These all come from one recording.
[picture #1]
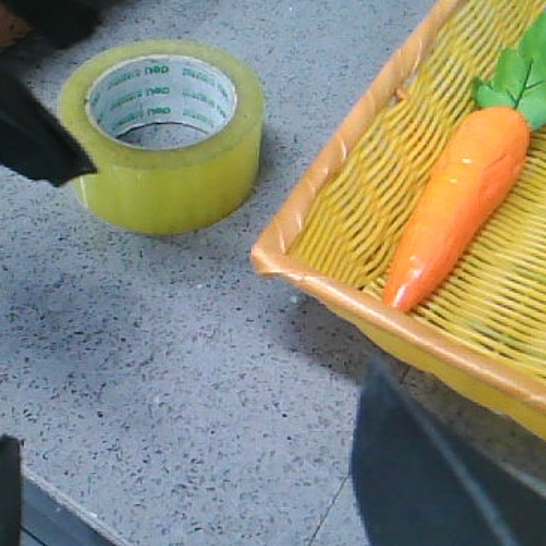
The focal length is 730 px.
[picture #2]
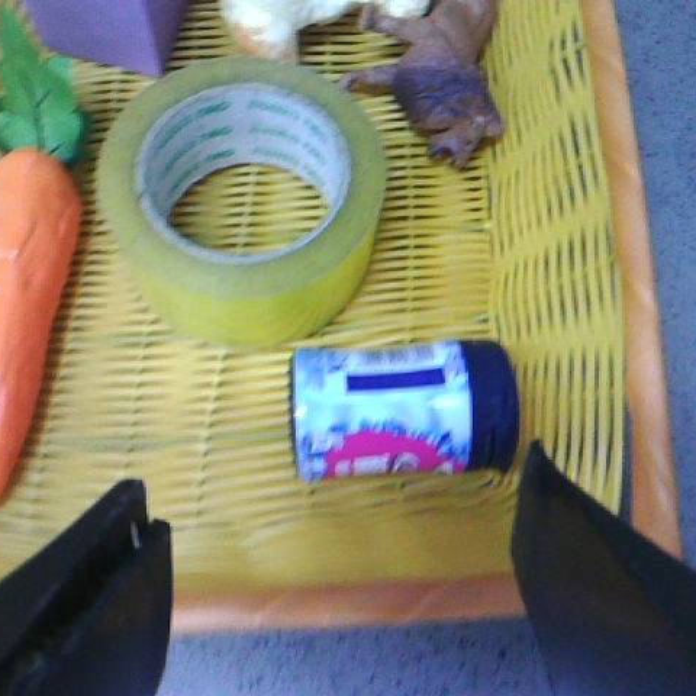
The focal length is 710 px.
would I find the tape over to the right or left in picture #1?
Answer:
Left.
